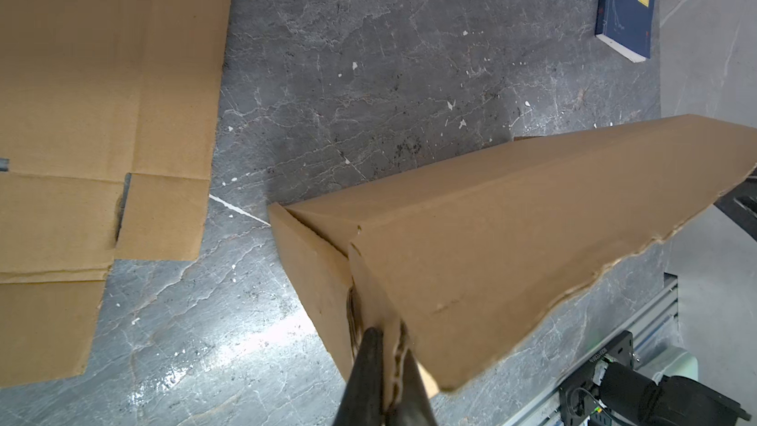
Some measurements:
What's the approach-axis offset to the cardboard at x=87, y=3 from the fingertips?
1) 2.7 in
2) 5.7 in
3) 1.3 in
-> 2
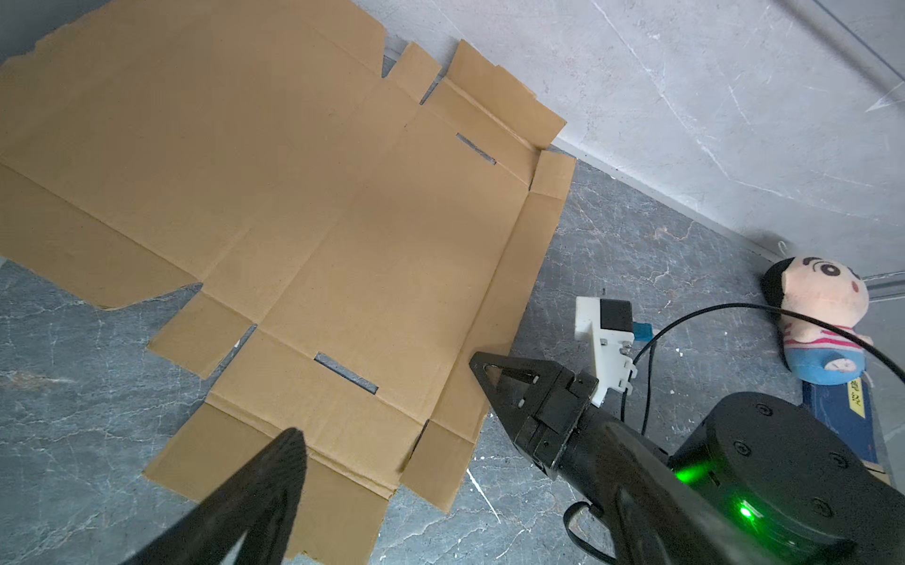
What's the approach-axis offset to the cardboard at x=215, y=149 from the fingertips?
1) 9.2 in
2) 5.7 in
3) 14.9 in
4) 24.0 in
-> 1
